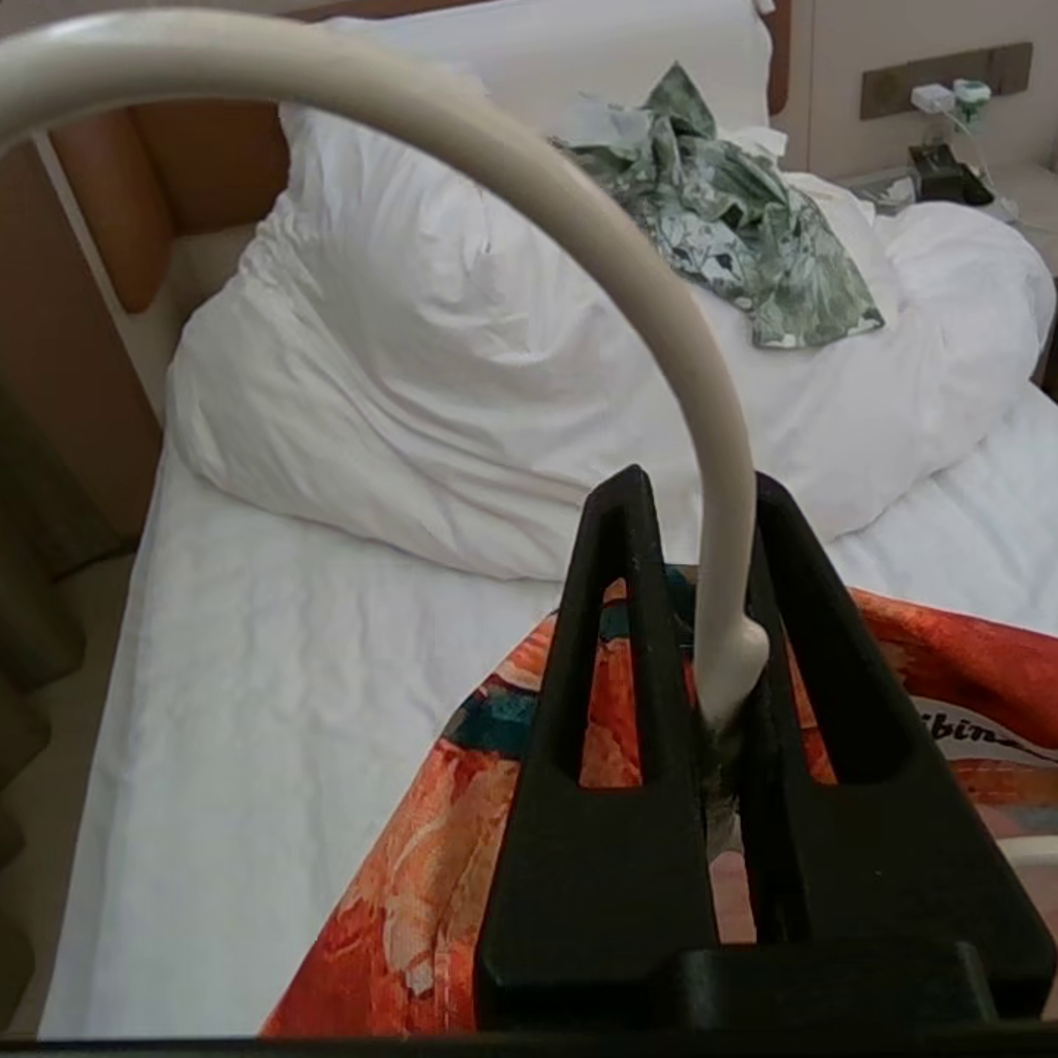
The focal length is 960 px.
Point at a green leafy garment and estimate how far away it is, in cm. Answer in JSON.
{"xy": [739, 232], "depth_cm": 101.6}
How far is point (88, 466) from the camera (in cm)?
198.0
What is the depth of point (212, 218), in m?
1.608
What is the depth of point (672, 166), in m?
1.001
